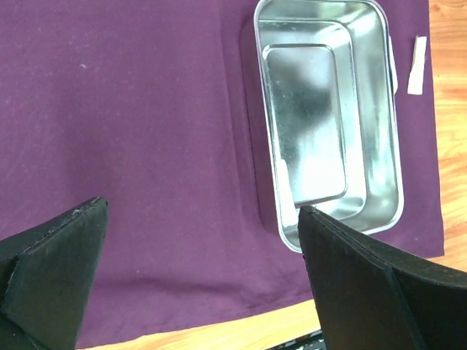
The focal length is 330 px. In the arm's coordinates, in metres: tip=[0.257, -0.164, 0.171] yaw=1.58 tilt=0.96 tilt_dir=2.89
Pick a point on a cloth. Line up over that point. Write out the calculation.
Cloth: at (84, 82)
Where the gripper would land: (144, 195)
Offset right in the picture ≈ -0.054 m
Offset up in the picture ≈ 0.095 m
Picture right, in the arm's axes = (cos(yaw), sin(yaw)) = (cos(1.58), sin(1.58)) = (-0.009, 1.000)
Picture up, in the arm's axes = (-sin(yaw), cos(yaw)) = (-1.000, -0.009)
Move = offset right · picture right + offset up · picture up = -0.054 · (-0.009, 1.000) + 0.095 · (-1.000, -0.009) = (-0.095, -0.055) m
New position = tip + move = (0.257, -0.164) + (-0.095, -0.055) = (0.162, -0.219) m
Distance to move = √((-0.095)² + (-0.055)²) = 0.110 m
Lined up to begin with (within 0.02 m)? 0.110 ≥ 0.02, so no
